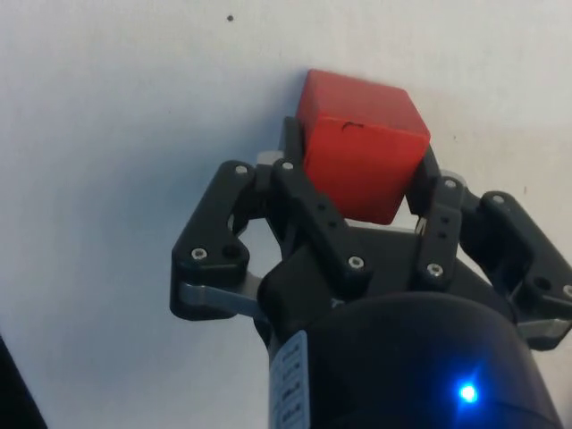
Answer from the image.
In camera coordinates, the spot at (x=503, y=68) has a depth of 272 mm.
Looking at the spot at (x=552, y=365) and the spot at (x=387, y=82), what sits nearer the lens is the spot at (x=387, y=82).
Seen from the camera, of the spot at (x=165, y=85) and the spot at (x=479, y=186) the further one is the spot at (x=479, y=186).
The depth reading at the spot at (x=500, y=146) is 298 mm.
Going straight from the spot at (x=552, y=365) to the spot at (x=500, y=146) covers 204 mm.
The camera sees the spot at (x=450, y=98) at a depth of 280 mm.
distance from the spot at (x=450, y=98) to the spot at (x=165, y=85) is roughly 144 mm
